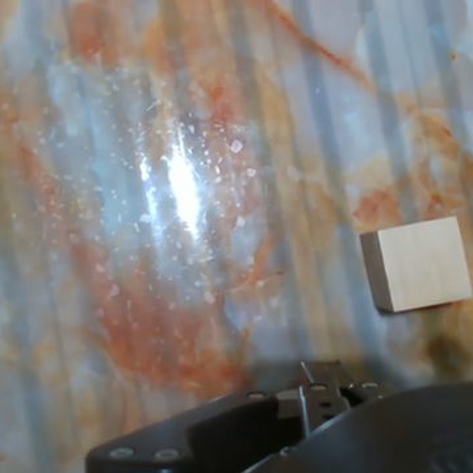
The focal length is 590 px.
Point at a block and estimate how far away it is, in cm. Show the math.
Location: (415, 258)
Endpoints: (368, 275), (464, 256)
Span in pixels = √((464 - 368)² + (275 - 256)²) = 98 px
Real span ≈ 5.9 cm
Distance from the camera = focal length × real span / span in pixels = 590 × 5.9 / 98 = 35.5 cm
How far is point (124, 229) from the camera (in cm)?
40.3
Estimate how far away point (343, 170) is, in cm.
40.7
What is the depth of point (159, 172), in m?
0.41
